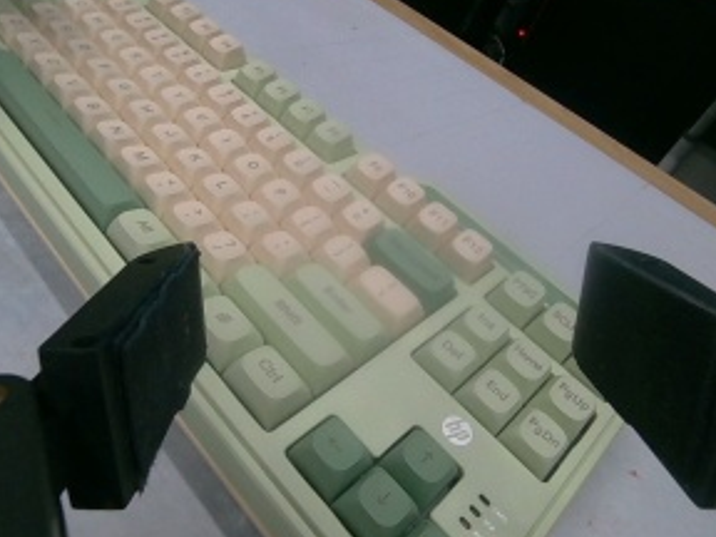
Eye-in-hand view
distance to pixel 640,140 minus distance to pixel 60,359 (cm) ... 154.1
the keyboard @ 195,150 distance to camera (cm) ... 22.3
larger camera distance pixel 632,73 or pixel 389,525 ... pixel 632,73
sensor-to-pixel 287,162 distance (cm) ... 23.0
viewer distance to pixel 157,321 (cm) ... 7.8
dist pixel 16,508 to the keyboard @ 195,150 (cm) ... 19.2
distance between pixel 287,162 and pixel 157,321 (cm) ... 16.1
